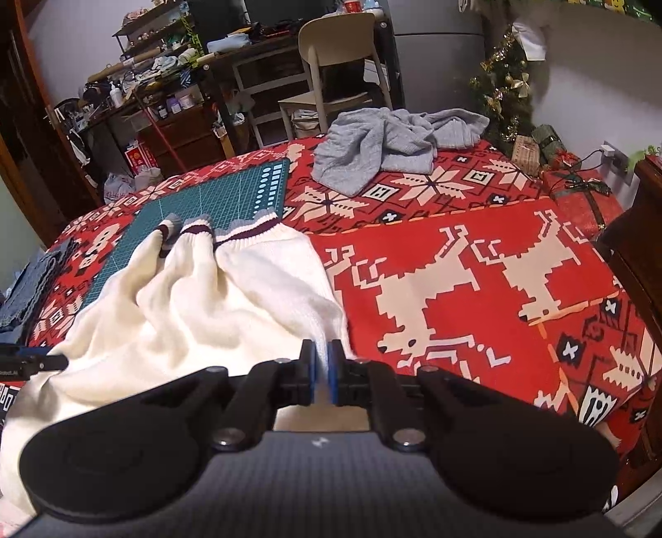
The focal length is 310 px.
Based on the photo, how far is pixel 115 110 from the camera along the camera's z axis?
148.2 centimetres

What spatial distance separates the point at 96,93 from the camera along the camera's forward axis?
1.447 m

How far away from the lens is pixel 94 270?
394 millimetres

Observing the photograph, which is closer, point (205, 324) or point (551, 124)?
point (205, 324)

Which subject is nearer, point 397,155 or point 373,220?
point 373,220

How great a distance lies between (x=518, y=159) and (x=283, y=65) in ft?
4.654

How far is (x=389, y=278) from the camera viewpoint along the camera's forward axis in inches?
9.77

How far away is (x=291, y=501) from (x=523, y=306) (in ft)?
0.733

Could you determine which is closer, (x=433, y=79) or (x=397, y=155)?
(x=397, y=155)

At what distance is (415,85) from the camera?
1.293 metres

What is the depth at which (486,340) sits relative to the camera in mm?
187

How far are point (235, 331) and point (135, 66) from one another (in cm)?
218.8

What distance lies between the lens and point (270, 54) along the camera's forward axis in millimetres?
1457

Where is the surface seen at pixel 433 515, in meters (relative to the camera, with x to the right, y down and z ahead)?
(0.018, 0.038, 0.035)

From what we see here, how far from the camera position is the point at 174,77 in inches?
53.62

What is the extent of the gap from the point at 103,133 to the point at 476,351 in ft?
9.026

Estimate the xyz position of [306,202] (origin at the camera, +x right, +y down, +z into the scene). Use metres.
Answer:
(-0.015, -0.083, 0.358)

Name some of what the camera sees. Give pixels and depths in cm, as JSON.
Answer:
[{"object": "mat", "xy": [219, 195], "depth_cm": 44.4}, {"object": "crumpled grey sweater", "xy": [393, 141], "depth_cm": 38.2}, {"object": "red blanket", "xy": [476, 269], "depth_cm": 23.3}, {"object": "chair", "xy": [335, 62], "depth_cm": 87.8}]
